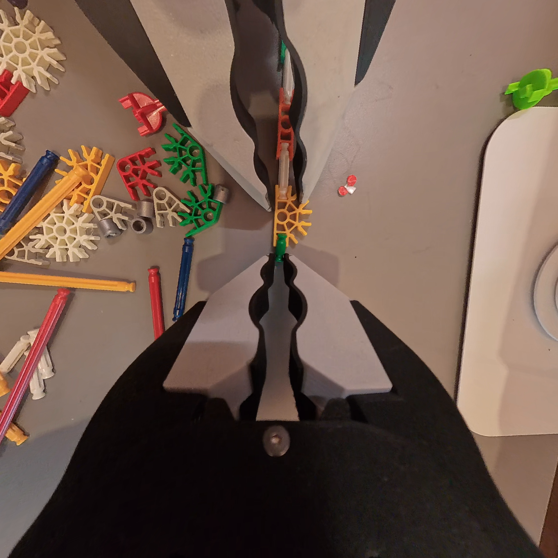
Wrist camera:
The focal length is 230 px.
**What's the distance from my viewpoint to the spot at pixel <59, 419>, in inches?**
6 in

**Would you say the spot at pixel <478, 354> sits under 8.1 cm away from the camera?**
nope

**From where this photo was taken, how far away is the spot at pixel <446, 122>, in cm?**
15 cm

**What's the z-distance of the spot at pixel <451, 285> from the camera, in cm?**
16 cm

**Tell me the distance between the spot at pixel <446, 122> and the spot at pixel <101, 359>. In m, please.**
0.27 m

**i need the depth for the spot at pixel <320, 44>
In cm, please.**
8 cm

